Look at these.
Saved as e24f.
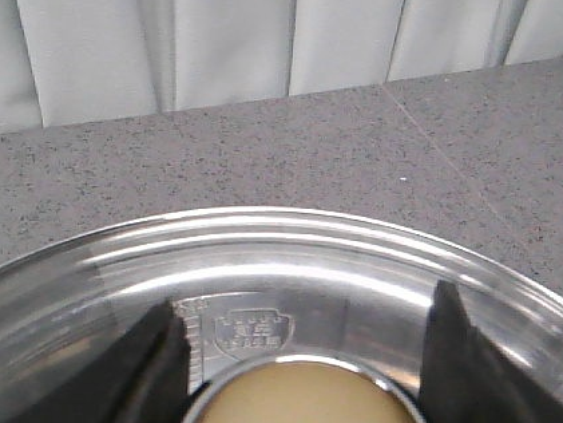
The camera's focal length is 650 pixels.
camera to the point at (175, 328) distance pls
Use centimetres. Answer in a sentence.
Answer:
The estimated depth of the point at (175, 328) from the camera is 11.4 centimetres.
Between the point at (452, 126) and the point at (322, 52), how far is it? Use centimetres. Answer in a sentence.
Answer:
A straight line from the point at (322, 52) to the point at (452, 126) would be 12.2 centimetres long.
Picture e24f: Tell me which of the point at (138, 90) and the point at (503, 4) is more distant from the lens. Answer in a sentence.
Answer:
Ranking the point at (138, 90) and the point at (503, 4) by depth, the farther comes out as the point at (503, 4).
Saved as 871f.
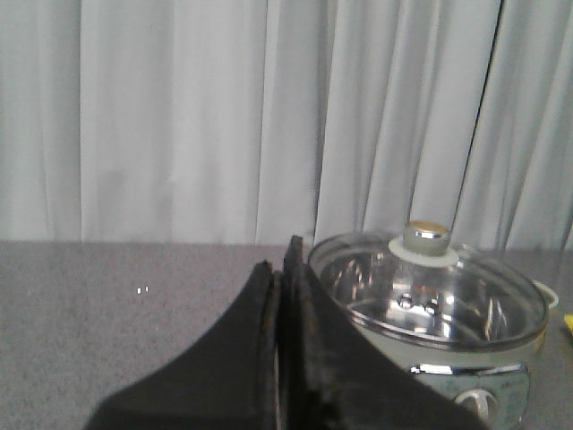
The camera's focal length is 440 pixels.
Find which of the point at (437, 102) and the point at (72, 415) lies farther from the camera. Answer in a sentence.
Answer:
Between the point at (437, 102) and the point at (72, 415), the more distant from the lens is the point at (437, 102).
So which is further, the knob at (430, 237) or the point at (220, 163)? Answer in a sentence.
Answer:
Between the knob at (430, 237) and the point at (220, 163), the more distant from the lens is the point at (220, 163).
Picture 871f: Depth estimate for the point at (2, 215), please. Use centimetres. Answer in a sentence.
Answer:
Seen from the camera, the point at (2, 215) lies at a depth of 78.3 centimetres.
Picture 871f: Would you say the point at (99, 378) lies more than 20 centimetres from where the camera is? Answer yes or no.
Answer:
yes
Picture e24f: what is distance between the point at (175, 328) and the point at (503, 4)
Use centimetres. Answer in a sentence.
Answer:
Going straight from the point at (175, 328) to the point at (503, 4) covers 54.9 centimetres.
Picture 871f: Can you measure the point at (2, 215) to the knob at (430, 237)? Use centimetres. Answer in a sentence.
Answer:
The straight-line distance between the point at (2, 215) and the knob at (430, 237) is 73.4 centimetres.
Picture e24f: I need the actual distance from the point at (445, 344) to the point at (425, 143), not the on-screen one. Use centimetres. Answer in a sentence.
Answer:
As the crow flies, the point at (445, 344) to the point at (425, 143) is 41.1 centimetres.
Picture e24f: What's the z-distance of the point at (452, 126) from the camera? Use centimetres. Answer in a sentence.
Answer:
The camera sees the point at (452, 126) at a depth of 53.0 centimetres.
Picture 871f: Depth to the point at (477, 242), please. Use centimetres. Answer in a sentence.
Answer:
From where the picture was taken, the point at (477, 242) is about 93.1 centimetres away.
